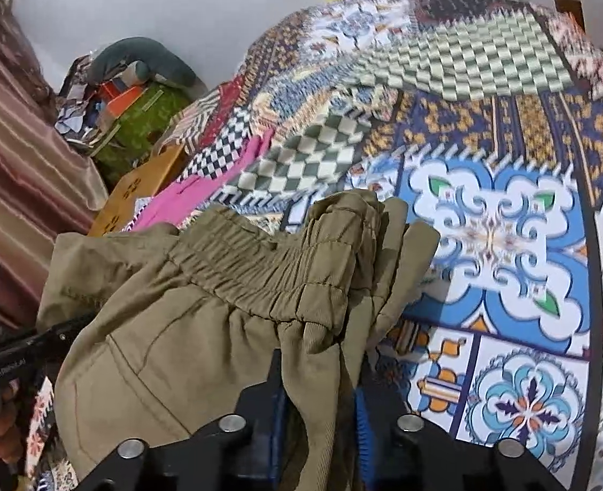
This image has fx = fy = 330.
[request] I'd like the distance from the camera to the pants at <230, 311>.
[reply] roughly 5.9 inches
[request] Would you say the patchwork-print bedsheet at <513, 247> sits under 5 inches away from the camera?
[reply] nope
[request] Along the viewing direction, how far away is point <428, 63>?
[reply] roughly 13.4 inches
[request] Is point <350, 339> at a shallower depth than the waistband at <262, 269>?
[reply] yep
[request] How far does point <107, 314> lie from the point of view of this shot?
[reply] roughly 6.4 inches
